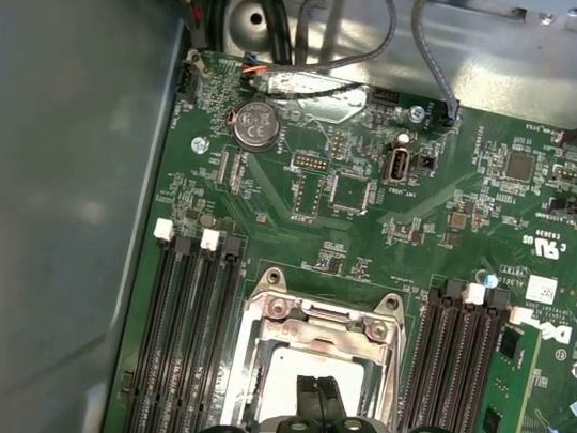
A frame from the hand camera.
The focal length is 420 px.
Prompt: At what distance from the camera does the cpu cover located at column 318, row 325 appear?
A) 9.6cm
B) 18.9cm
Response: B)

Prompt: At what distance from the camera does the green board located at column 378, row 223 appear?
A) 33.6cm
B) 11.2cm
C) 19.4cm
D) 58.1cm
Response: C)

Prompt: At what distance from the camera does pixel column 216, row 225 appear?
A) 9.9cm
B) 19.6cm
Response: B)

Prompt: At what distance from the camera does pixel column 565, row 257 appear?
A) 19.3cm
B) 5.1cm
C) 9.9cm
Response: A)

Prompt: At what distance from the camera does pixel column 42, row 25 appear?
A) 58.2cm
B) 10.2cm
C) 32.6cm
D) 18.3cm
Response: B)

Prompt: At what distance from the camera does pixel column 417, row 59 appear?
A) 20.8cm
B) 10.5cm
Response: A)

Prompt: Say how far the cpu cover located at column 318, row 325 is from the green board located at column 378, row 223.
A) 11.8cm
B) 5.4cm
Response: B)

